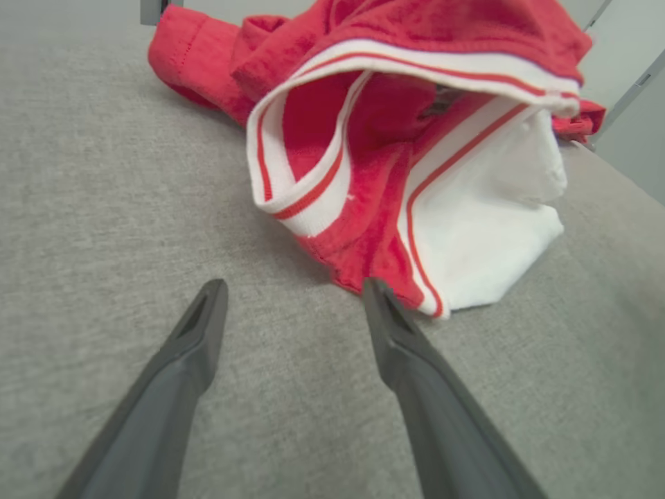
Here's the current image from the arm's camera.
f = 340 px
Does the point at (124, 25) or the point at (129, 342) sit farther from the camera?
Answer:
point at (124, 25)
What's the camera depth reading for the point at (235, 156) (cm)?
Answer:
15.7
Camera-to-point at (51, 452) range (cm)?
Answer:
6.5
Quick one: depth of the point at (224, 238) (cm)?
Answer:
12.2
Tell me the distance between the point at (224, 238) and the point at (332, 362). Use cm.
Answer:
5.9
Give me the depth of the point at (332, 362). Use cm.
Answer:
10.8
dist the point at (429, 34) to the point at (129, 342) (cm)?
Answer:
13.2
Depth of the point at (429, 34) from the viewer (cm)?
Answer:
11.5
